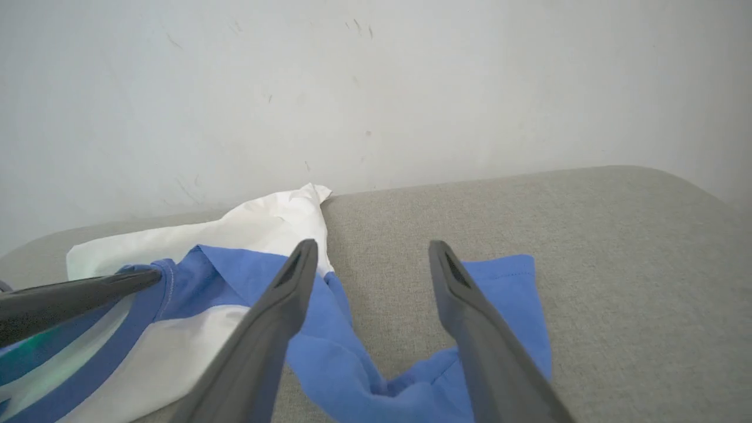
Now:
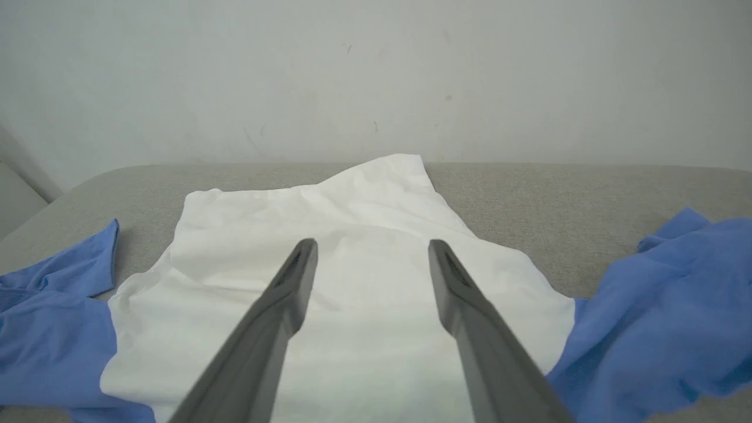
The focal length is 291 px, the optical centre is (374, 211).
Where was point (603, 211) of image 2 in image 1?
[499, 217]
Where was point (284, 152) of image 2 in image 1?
[221, 199]
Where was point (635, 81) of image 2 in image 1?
[524, 102]
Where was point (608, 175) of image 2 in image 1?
[508, 185]
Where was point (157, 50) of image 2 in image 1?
[81, 114]
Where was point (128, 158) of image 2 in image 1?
[58, 224]
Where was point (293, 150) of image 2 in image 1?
[230, 196]
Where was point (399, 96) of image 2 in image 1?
[324, 136]
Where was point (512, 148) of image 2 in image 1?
[434, 171]
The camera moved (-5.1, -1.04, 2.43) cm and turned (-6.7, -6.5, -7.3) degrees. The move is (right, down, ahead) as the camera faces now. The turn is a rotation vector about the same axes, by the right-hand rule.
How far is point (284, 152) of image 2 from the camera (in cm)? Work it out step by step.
In image 1: (221, 199)
Lens distortion: small
Corrected for the turn = (221, 199) rotated by (6.7, 6.5, 7.3) degrees = (264, 149)
Parallax in x = 264 - 284 = -20 px
Pixels from centre = 264 - 374 = -110 px
Depth = (focal length · move right - pixels from centre · move ahead) / parallax = (291 · (-5.1) - (-110) · 2.43) / (-20) = (-1484.1 - (-267.3)) / (-20) = -1216.8 / (-20) = 60.8 cm
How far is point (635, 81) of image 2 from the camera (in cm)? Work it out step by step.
In image 1: (524, 102)
Lens distortion: too large to triangulate
Estimated depth ≈ 40.5 cm
